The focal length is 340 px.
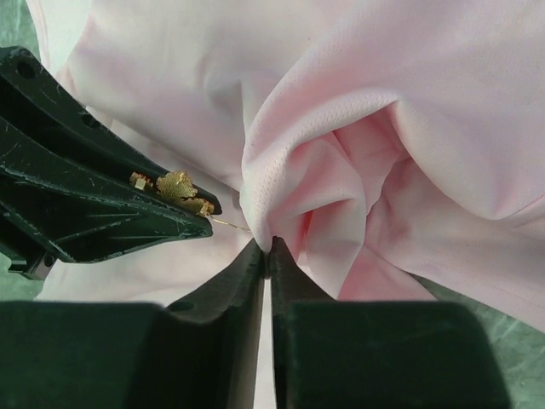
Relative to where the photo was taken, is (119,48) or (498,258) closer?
(498,258)

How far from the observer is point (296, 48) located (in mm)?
201

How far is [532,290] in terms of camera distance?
0.541ft

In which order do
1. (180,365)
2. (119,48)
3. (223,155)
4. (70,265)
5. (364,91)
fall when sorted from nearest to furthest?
(180,365) → (364,91) → (223,155) → (119,48) → (70,265)

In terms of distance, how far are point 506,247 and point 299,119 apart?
0.124 meters

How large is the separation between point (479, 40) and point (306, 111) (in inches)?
3.63

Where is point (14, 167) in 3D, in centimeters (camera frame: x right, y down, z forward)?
(-11.0, -1.5, 13.8)

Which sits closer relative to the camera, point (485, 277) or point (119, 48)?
point (485, 277)

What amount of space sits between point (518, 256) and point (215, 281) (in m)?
0.155

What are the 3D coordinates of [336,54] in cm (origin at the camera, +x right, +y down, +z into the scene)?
(2.5, -6.3, 14.3)

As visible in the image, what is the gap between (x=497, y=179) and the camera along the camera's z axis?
0.150 metres

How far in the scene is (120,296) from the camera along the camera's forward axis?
0.319 meters

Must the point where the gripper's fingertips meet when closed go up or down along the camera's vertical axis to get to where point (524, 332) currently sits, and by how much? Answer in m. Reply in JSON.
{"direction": "down", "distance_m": 0.048}

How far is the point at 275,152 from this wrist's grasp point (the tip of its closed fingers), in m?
0.042

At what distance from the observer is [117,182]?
0.165 metres

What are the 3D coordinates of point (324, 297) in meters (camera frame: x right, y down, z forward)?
(0.011, 0.023, 0.082)

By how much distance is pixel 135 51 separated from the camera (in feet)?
0.860

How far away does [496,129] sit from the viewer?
0.158 meters

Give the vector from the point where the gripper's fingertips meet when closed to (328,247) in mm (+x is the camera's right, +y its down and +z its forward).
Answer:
(30, 4, 22)

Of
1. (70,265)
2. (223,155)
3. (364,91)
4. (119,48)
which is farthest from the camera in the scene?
(70,265)

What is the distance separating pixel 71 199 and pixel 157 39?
5.83 inches

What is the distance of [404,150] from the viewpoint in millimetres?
172

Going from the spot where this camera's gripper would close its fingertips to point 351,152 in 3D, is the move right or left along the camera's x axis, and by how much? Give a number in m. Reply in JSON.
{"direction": "right", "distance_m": 0.042}

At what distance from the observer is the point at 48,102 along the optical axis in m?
0.156

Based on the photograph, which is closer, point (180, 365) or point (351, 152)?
point (180, 365)

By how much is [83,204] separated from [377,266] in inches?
6.50
